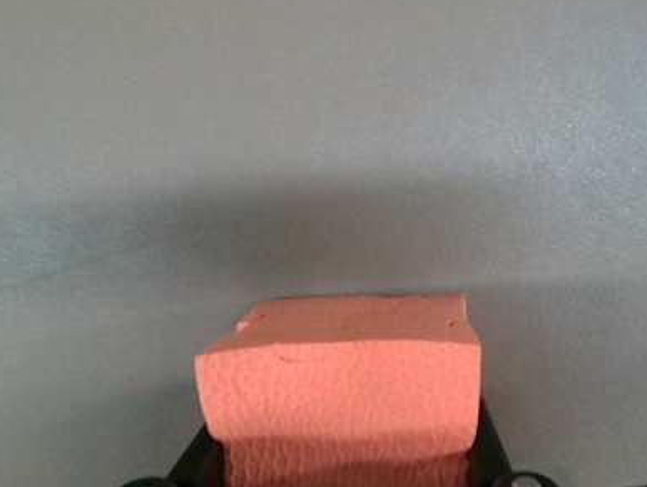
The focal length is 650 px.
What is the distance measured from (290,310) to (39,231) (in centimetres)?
8.6

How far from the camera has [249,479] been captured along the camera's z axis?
0.143m

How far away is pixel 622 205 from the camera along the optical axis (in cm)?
17.6

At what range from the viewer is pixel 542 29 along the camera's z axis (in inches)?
6.94

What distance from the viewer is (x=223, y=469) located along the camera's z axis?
0.148m

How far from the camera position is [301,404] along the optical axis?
0.140m

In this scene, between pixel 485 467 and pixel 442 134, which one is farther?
pixel 442 134

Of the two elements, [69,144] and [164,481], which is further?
[69,144]

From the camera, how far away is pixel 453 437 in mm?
136

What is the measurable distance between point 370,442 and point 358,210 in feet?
0.238

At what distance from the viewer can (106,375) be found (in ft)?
0.679

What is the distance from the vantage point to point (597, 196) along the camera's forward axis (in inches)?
6.97

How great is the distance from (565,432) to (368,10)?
0.135 metres

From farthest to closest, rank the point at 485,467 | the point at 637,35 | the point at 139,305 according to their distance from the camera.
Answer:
the point at 139,305
the point at 637,35
the point at 485,467

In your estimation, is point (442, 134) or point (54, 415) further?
point (54, 415)

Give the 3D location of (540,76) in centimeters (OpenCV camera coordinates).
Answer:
(6.2, -4.8, 17.7)

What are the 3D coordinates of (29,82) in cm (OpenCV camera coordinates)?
(-9.0, -5.0, 20.5)

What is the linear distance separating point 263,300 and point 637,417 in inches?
4.47

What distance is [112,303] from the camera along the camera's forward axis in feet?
0.673

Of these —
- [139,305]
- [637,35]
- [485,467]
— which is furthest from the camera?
[139,305]

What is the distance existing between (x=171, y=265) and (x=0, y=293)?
0.055 metres

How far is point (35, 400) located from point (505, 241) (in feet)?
0.494

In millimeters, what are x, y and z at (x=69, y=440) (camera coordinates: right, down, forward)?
(-77, 60, 210)
